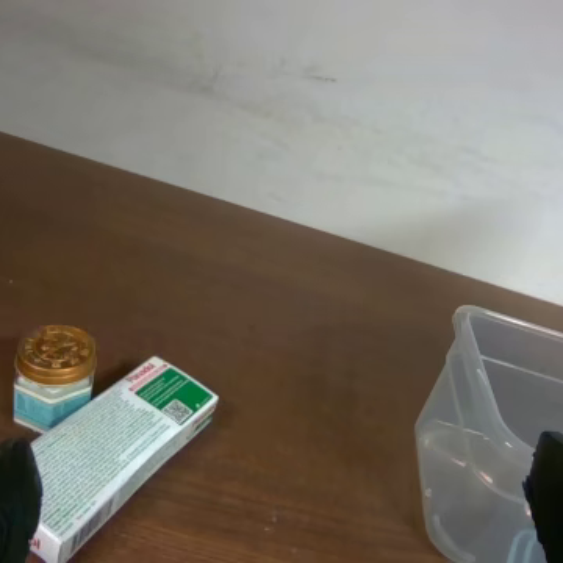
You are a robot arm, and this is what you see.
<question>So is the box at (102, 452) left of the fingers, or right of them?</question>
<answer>Should be left.</answer>
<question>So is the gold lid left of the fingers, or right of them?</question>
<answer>Should be left.</answer>
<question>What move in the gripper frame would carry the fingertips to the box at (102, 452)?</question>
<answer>The gripper should go 91 millimetres left, 112 millimetres down and 115 millimetres forward.</answer>
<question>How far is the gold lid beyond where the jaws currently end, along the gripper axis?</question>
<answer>153 millimetres or so.</answer>
